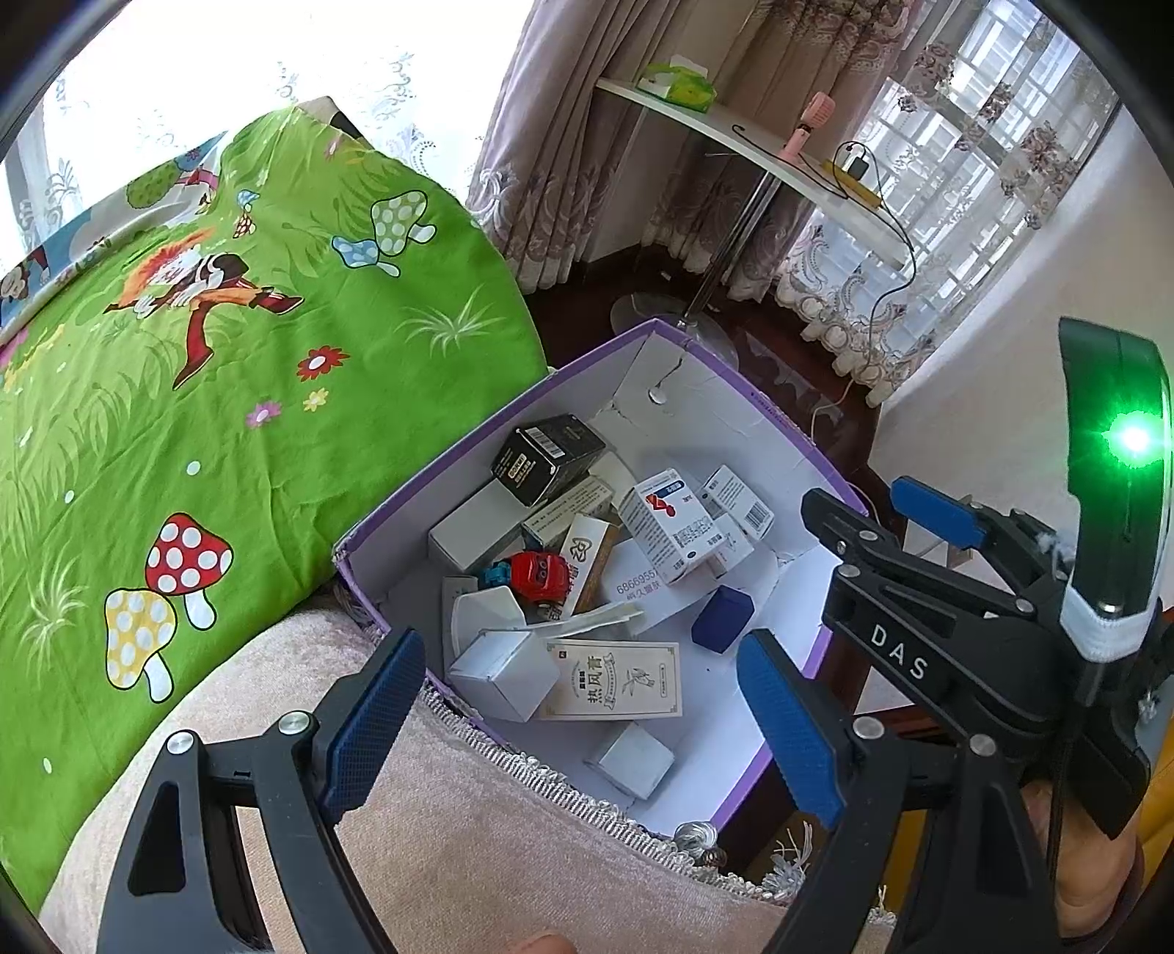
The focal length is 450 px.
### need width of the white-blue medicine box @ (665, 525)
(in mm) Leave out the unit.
54

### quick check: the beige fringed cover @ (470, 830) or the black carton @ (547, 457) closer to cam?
beige fringed cover

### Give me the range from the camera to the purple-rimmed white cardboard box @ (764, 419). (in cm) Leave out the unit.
34.4

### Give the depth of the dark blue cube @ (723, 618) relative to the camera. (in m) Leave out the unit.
0.334

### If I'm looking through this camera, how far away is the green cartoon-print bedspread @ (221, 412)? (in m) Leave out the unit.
0.214

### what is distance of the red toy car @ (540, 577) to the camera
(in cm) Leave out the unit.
29.4

